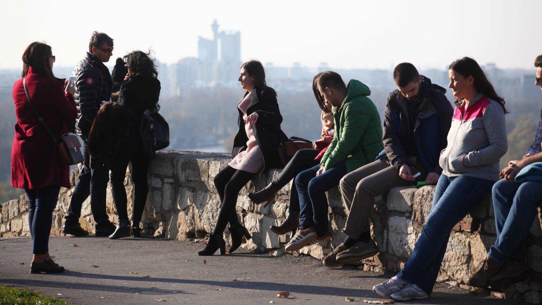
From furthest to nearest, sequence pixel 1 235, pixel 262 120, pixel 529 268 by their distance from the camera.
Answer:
pixel 1 235 > pixel 262 120 > pixel 529 268

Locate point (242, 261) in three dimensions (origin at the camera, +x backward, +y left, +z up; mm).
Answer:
(-10391, 234, -892)

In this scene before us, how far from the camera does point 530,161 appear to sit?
7.31m

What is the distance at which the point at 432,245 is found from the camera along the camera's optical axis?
7.49 metres

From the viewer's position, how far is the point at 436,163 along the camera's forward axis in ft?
28.6

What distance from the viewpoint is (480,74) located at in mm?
7754

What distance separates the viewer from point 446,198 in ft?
24.7

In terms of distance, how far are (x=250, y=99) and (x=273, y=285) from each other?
8.81 feet

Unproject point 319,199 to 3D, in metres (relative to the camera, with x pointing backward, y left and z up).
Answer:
(-9.30, -0.35, -0.34)

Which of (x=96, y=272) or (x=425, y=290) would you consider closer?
(x=425, y=290)

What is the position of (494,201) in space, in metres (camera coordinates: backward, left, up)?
(-7.31, -1.28, -0.28)

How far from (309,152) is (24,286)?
2.69 meters

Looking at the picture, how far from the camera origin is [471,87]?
7746mm

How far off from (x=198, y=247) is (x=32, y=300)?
4.31m

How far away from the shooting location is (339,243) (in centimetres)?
973

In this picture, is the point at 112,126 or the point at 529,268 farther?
the point at 112,126

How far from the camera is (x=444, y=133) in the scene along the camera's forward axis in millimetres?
8773

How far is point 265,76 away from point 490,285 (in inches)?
168

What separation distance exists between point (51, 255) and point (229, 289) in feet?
9.90

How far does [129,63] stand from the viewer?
480 inches

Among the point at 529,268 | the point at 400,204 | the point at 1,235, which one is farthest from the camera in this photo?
the point at 1,235

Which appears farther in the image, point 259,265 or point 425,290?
point 259,265

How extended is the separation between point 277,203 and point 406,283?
3223 mm
